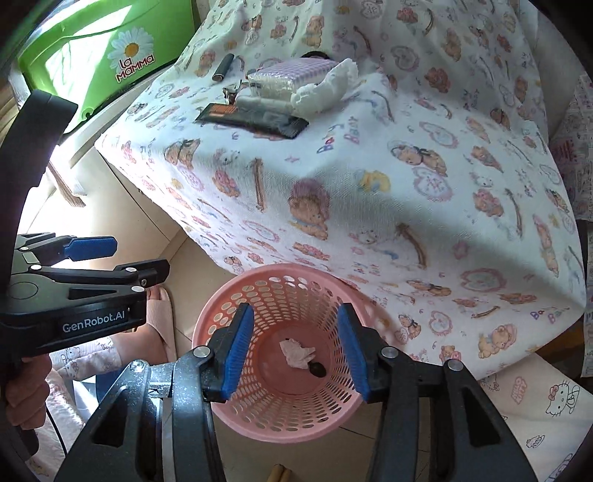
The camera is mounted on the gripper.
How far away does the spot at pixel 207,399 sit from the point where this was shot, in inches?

2.4

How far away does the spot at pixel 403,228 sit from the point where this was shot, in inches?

4.0

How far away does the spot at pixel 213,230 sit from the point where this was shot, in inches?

11.3

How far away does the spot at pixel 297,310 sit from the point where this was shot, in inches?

17.0

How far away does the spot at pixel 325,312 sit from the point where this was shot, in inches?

15.0

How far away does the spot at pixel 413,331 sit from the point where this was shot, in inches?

9.7

